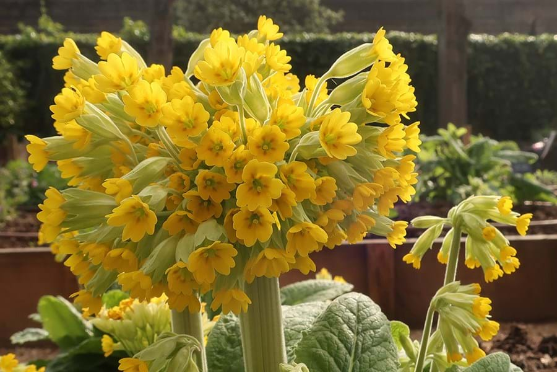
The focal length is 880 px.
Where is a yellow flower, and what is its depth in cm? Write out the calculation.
Pixel: (259, 185)
Opposite edges: (249, 209), (268, 162)
Apparent span = sqrt((268 - 249)^2 + (209 - 162)^2) = 51 px
True span: about 1.4 cm
Distance = focal length * true span / apparent span = 880 * 1.4 / 51 = 24.2 cm
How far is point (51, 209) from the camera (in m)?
0.271
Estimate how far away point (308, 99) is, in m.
0.286
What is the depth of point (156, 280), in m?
0.259
